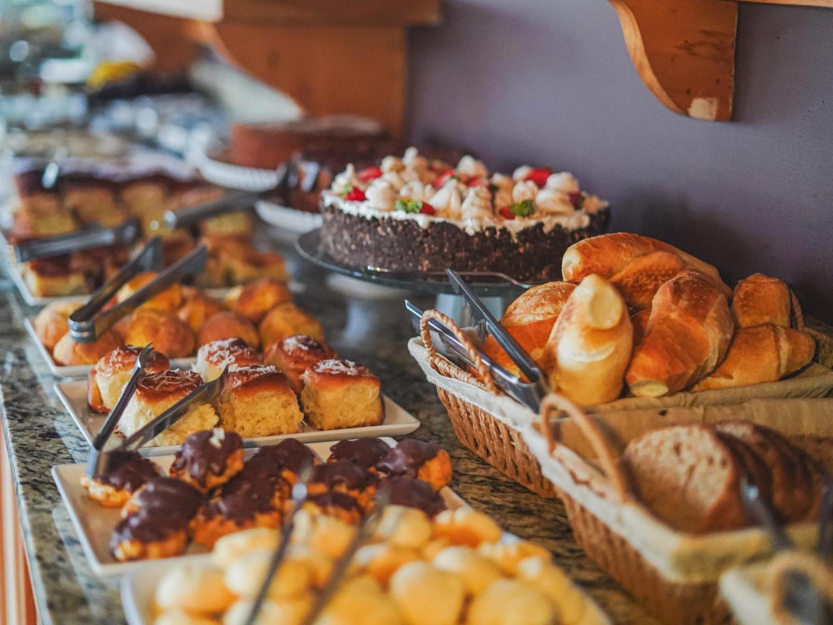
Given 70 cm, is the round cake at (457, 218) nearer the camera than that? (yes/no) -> No
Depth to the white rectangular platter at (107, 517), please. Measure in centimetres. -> Around 114.9 cm
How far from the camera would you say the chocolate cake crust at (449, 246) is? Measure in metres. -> Around 1.470 m
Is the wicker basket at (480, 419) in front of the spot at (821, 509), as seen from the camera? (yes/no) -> No
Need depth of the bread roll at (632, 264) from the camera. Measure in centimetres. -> Around 128.0 cm
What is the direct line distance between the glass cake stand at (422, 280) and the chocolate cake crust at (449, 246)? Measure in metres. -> Around 0.045 m
